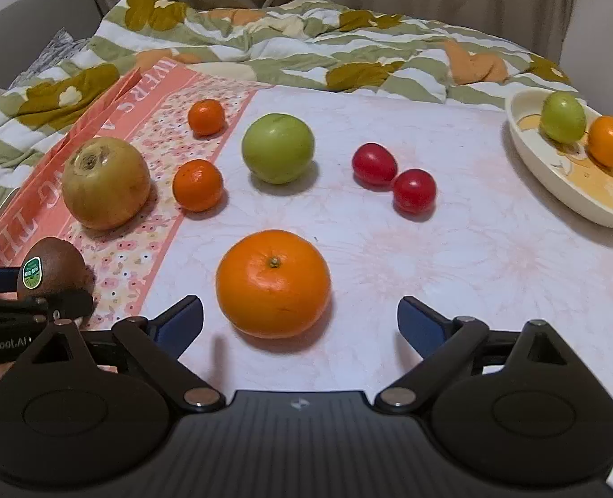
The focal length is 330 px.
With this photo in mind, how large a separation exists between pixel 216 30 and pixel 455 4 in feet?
3.171

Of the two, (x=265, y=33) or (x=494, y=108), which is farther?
(x=265, y=33)

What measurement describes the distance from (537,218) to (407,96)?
434mm

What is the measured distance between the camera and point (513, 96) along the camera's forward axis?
0.264m

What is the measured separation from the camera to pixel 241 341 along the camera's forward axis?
0.179 meters

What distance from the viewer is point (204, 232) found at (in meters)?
0.224

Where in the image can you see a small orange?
(610,142)

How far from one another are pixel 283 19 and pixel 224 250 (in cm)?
100.4

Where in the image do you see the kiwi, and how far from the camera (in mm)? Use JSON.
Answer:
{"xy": [56, 263], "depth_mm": 169}

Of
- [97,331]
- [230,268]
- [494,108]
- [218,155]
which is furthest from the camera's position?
[494,108]

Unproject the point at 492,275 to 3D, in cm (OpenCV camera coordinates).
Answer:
(12.1, 1.9, 19.4)

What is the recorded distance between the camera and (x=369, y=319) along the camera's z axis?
0.603 ft

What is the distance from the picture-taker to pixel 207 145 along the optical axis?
11.07 inches

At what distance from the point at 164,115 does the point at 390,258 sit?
0.274 metres

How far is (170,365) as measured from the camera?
2.75 inches

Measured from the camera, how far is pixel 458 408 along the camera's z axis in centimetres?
5.3

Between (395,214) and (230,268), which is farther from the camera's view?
(395,214)

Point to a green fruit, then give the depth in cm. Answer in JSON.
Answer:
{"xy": [563, 118], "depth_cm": 23.7}

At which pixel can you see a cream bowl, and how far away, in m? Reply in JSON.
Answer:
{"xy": [563, 198], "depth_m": 0.208}

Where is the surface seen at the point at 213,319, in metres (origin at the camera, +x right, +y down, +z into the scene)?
(-0.054, 0.041, 0.187)

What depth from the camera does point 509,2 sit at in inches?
35.62

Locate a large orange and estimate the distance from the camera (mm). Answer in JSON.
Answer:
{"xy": [273, 283], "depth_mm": 153}
